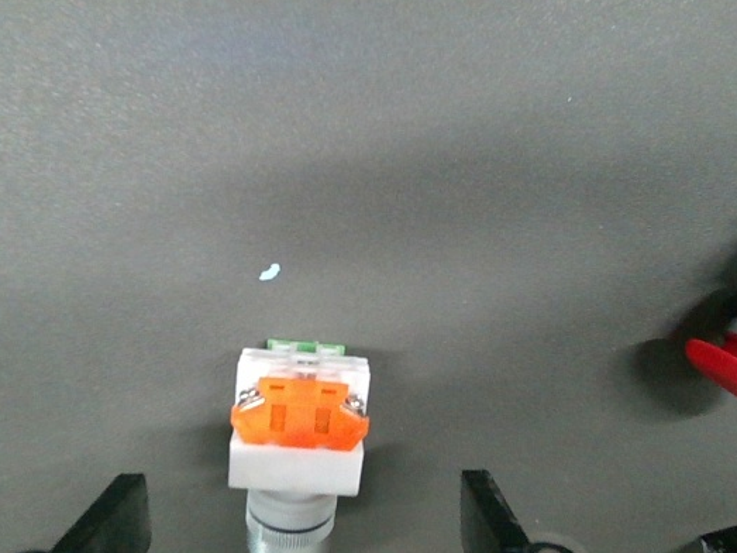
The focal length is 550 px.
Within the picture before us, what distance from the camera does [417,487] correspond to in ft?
0.610

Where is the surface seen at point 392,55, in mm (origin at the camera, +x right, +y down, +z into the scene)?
(6, -60, 151)

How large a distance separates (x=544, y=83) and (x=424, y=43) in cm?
3.6

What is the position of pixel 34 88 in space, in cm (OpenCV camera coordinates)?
(-9.1, -5.1, 14.6)

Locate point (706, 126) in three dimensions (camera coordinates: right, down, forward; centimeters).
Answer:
(9.7, -4.3, 16.3)

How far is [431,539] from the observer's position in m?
0.192

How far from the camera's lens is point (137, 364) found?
0.167 m

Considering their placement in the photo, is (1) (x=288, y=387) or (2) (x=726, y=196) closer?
(1) (x=288, y=387)

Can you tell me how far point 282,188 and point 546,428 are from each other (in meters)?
0.117

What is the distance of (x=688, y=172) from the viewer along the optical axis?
16.6 cm

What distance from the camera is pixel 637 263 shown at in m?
0.172

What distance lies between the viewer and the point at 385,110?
0.155 m

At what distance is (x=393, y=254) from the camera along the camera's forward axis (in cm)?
16.5

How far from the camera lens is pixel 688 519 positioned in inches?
7.79

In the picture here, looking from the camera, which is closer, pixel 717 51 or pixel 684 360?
pixel 717 51

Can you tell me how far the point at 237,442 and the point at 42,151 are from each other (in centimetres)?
9.8

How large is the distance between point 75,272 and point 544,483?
0.553 feet

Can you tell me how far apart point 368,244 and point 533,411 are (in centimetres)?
7.9

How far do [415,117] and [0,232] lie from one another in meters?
0.124

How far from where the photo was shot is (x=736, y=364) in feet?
0.513
